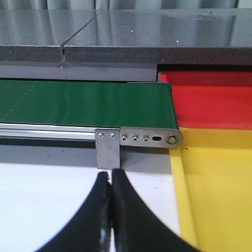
Forward distance along the approach axis, fingertips to the yellow tray seen at (237, 189)? (Unit: cm)
Answer:
18.1
teleop check: sideways distance from claw to the yellow tray seen at (237, 189)? (Unit: cm) Count right as positive.
Answer:
+15.8
